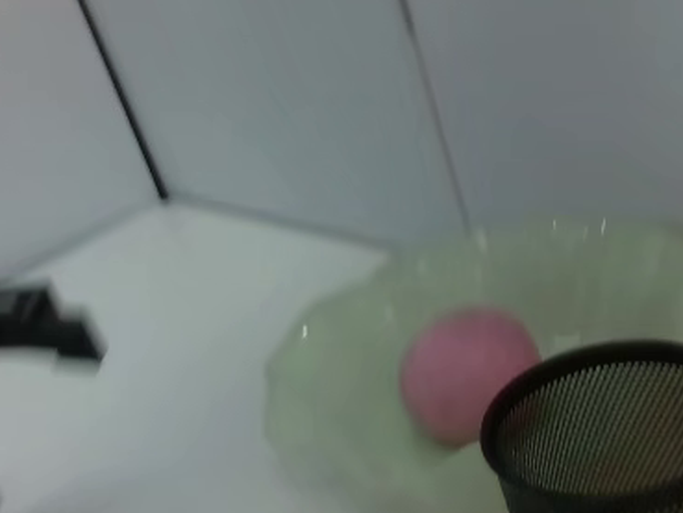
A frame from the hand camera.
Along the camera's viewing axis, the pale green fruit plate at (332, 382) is 23 inches out.
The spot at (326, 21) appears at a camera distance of 27 inches.
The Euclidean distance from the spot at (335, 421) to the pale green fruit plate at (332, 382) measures 1 inch.
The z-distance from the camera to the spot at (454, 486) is 18 inches.
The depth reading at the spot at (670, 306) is 21 inches.
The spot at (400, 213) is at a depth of 29 inches.
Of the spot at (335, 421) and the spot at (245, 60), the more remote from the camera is the spot at (245, 60).
